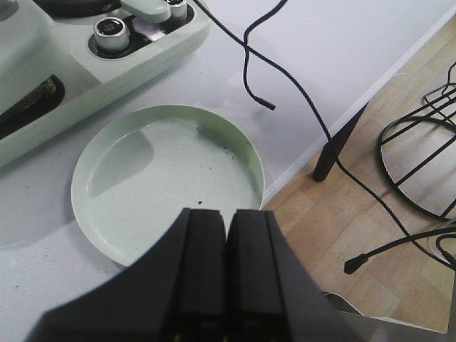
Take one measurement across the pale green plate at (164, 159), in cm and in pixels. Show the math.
Physical size ≈ 18.2 cm
Edges: (73, 209), (251, 144)
Size in the image = √((251 - 73)² + (209 - 144)²) = 189 px
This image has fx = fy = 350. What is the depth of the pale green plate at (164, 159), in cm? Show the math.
Distance = focal length × physical size / size in the image = 350 × 18.2 / 189 = 33.7 cm
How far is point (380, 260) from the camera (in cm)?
114.1
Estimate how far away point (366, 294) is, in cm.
107.6
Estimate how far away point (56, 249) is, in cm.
31.2
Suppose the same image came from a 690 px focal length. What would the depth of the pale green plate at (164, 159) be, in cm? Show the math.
Distance = focal length × physical size / size in the image = 690 × 18.2 / 189 = 66.4 cm
